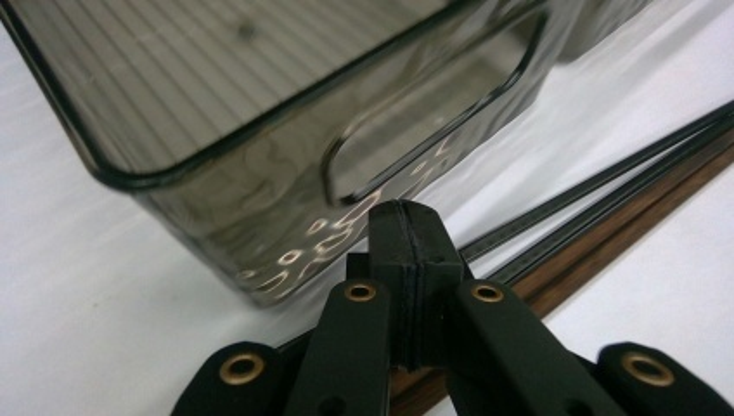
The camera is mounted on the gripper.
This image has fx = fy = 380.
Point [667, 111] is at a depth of 166 mm.
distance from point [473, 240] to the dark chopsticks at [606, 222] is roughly 52 mm
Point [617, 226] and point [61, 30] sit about 283 mm from each other.
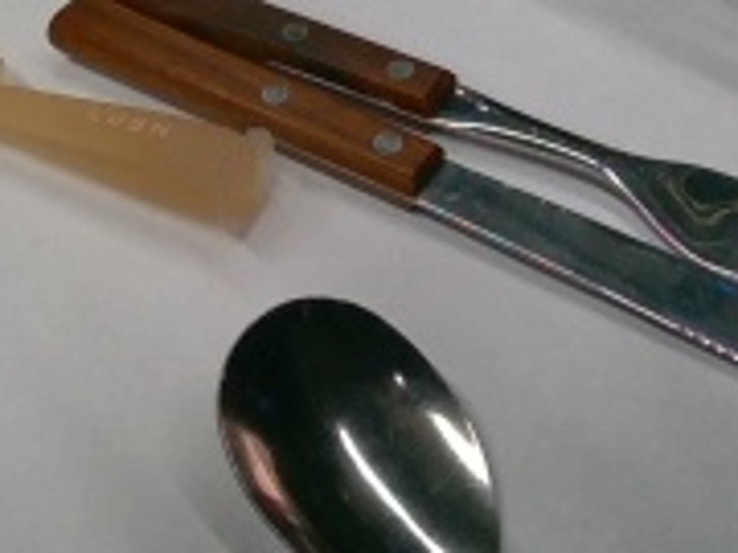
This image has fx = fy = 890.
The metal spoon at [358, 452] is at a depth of 131 mm.
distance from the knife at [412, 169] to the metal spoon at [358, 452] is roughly 61 mm
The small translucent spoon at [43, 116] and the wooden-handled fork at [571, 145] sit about 108 mm from each other.
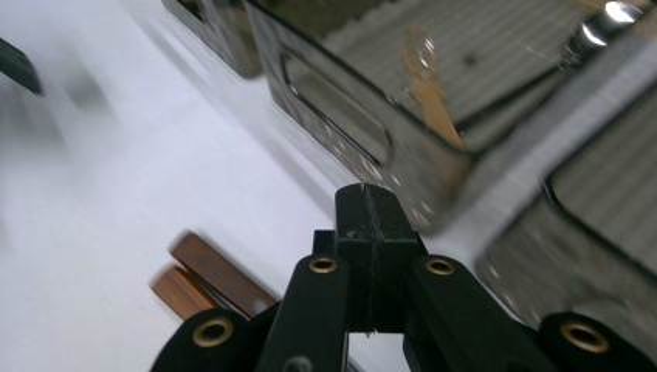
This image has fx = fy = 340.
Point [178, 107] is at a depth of 243 mm.
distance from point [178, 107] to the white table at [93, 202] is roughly 84 mm
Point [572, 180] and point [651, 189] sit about 38 mm from each other.
